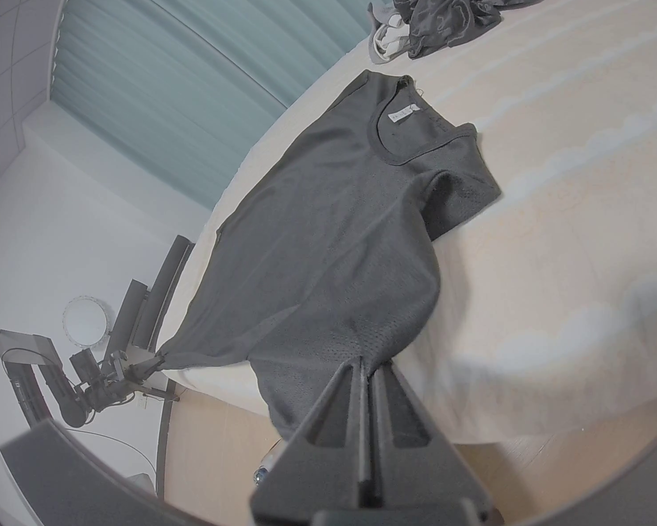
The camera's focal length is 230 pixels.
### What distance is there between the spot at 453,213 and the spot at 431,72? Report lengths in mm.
233 mm

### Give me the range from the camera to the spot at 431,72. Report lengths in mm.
207 mm

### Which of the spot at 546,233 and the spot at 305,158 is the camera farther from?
the spot at 305,158

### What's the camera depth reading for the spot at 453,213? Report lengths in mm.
113 mm

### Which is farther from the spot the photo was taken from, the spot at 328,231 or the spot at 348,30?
the spot at 348,30

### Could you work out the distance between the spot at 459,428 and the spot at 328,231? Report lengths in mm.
164 mm

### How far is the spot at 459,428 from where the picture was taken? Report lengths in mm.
78 mm

